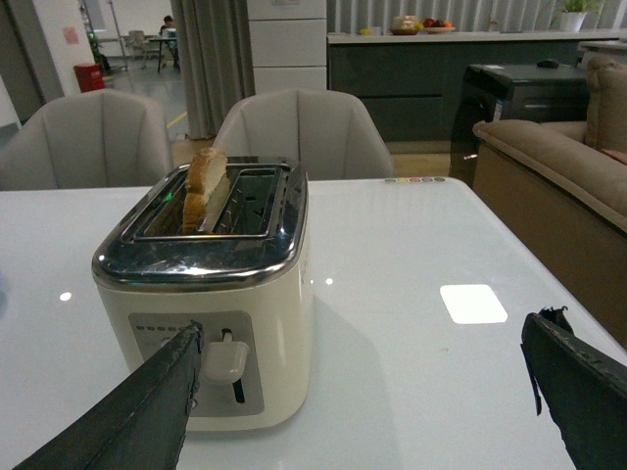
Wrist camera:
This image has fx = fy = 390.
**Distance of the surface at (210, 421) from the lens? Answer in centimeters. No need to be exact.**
Looks like 31 cm.

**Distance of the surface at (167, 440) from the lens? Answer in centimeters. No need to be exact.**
Looks like 8 cm.

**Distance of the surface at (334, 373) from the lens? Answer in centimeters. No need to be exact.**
Looks like 42 cm.

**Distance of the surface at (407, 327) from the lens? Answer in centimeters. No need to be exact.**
Looks like 47 cm.

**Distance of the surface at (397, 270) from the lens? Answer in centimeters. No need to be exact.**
Looks like 58 cm.

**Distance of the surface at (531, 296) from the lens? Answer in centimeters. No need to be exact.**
Looks like 52 cm.

